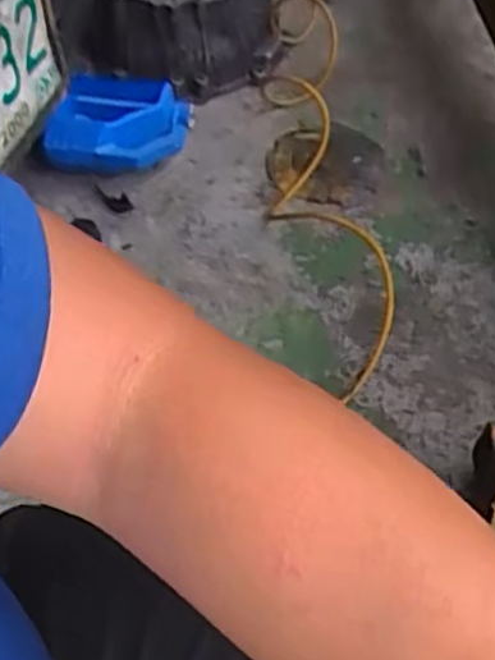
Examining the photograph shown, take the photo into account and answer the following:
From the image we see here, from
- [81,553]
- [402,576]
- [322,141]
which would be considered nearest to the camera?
[402,576]

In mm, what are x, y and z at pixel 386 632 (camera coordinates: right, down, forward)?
(39, 84, 210)

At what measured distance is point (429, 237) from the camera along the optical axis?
1.201 m

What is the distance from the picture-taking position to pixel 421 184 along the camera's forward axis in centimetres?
130.7

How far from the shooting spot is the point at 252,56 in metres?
1.357

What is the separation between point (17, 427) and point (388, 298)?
908mm

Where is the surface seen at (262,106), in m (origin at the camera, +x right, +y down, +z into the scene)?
(0.026, -0.357, 1.356)

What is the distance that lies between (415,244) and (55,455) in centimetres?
97.7

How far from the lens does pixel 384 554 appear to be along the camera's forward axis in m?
0.217

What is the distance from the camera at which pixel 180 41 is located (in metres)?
1.326

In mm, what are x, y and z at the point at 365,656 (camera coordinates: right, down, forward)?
(33, 91, 210)

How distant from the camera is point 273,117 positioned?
1339 mm

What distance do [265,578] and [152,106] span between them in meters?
1.089

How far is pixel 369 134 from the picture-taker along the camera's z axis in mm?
1323

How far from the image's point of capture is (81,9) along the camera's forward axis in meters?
1.256

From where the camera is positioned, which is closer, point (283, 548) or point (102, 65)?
point (283, 548)

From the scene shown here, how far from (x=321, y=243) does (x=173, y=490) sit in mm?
977

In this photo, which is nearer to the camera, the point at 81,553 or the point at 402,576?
the point at 402,576

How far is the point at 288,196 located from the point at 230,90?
22.2 cm

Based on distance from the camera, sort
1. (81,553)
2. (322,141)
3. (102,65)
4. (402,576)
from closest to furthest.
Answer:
(402,576)
(81,553)
(322,141)
(102,65)

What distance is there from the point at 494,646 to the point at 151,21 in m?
1.279

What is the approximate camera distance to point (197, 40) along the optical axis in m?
1.316
